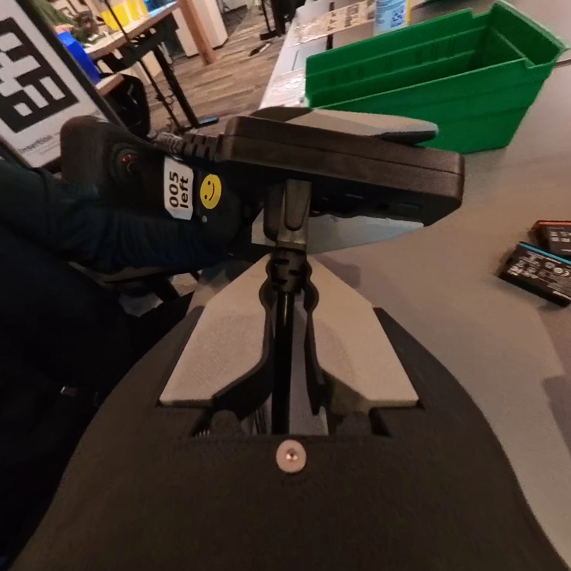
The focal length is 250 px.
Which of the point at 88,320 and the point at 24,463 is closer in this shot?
the point at 24,463

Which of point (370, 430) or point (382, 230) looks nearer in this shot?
point (370, 430)

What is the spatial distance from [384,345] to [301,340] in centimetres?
18.4

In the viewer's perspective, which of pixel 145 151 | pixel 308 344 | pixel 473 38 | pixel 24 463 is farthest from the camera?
pixel 473 38

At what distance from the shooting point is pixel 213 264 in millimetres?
355

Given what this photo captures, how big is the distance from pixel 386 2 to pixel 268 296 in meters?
0.861

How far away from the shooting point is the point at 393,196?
0.113 metres

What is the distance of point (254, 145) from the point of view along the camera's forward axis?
0.351 ft

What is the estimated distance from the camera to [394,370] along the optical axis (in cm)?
7.1

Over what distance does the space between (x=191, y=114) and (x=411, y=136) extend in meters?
3.108

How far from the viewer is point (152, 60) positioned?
3815mm

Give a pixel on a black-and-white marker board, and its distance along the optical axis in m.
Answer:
(20, 70), 0.529 m

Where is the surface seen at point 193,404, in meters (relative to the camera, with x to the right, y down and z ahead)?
(-0.023, 0.030, 0.064)

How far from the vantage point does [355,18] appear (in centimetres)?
83.7

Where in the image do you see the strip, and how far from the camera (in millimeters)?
(341, 162), 108 millimeters

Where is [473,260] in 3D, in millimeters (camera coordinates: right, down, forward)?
(191, -25, 254)

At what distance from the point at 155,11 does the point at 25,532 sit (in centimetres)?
311.8

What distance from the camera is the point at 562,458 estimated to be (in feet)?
0.533

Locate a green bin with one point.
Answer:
(446, 77)

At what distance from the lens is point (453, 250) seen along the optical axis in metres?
0.267

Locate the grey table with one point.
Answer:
(446, 355)
